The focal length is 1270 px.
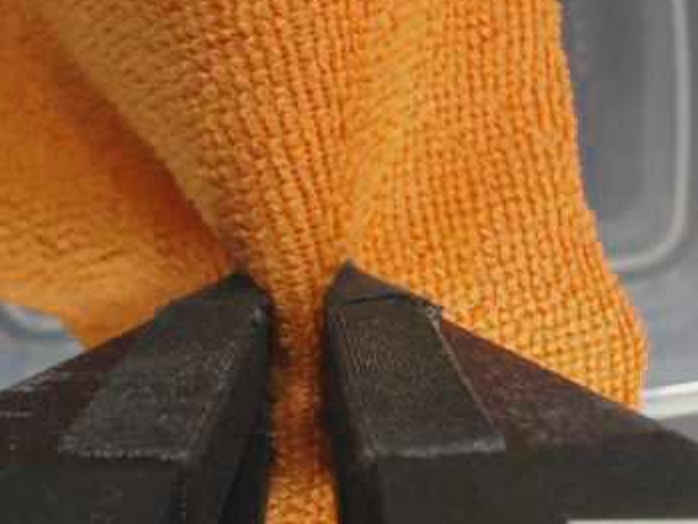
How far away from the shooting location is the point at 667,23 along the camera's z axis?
28.3 centimetres

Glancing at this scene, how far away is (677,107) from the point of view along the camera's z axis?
0.938ft

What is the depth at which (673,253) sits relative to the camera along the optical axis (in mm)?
291

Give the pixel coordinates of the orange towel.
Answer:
[287, 23]

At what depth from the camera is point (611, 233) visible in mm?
294
